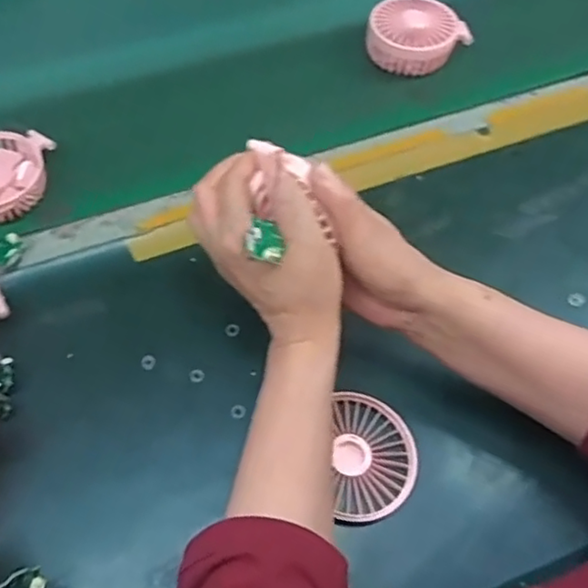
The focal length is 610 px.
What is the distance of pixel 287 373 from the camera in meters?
0.381

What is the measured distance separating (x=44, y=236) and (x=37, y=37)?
1.010 feet

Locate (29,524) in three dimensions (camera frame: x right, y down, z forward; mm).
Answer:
(-182, 159, 406)

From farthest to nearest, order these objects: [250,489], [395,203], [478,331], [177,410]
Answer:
[395,203] > [177,410] > [478,331] > [250,489]

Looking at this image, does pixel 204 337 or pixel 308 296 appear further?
pixel 204 337

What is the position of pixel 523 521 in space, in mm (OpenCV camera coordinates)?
(156, 157, 447)

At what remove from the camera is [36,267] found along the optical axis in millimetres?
490

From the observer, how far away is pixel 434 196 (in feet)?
1.860

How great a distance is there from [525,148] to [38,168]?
1.500 feet

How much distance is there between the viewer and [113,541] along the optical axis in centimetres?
41.1

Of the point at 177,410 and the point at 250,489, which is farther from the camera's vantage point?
the point at 177,410

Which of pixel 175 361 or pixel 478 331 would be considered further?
pixel 175 361

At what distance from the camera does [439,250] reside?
1.784 feet

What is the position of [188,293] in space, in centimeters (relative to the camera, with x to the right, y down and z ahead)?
(-8.8, -0.1, 50.2)

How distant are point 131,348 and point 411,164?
31.1 cm

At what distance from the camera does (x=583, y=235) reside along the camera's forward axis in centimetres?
56.3

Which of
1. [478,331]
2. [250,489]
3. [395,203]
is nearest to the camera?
[250,489]

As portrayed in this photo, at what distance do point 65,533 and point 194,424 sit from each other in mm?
115

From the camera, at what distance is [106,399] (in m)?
0.454

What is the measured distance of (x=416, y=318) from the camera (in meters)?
0.421

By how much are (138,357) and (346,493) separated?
184mm

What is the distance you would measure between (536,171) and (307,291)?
1.070 feet

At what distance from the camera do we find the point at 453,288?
1.345 ft
